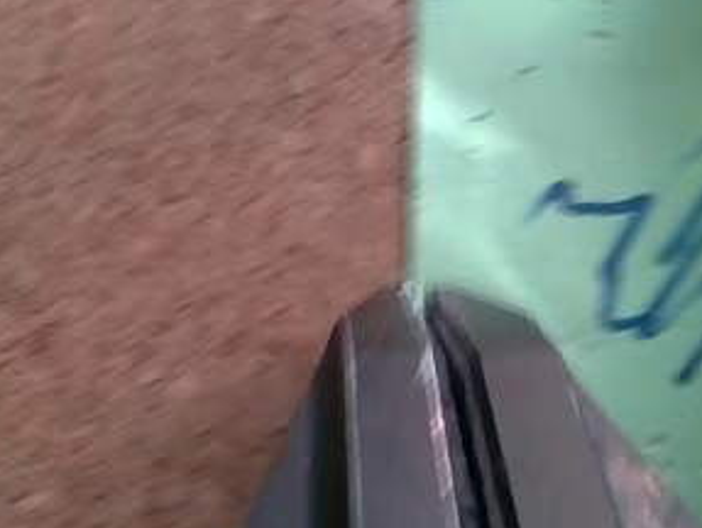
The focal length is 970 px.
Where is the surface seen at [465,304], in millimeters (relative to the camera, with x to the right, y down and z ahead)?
(11, 4, 95)

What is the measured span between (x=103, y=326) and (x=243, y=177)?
2.5 centimetres

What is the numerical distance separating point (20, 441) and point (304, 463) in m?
0.042

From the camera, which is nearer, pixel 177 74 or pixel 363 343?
pixel 363 343

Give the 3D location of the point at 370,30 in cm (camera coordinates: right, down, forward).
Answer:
(0.2, -3.1, 13.0)

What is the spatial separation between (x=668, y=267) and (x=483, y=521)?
5.4cm

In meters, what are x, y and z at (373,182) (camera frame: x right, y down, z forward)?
(0.003, -0.010, 0.119)

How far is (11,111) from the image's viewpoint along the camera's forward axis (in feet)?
0.382

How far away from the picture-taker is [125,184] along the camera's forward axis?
11.4cm

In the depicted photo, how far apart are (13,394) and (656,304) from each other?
70 millimetres

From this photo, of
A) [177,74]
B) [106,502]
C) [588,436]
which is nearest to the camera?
[588,436]

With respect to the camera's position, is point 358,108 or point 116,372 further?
point 358,108

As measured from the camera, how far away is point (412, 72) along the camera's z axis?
12.7 centimetres

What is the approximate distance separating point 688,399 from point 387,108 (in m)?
0.050

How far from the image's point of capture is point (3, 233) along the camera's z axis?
109mm

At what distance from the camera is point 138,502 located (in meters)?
0.097

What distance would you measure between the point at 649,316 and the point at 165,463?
0.054 meters

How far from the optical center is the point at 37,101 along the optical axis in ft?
0.386

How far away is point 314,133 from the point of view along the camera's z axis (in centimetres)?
12.1

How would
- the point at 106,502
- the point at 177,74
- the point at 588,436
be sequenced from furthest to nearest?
the point at 177,74, the point at 106,502, the point at 588,436

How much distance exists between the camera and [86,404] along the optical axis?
10.1 centimetres

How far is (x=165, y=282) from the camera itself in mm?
109
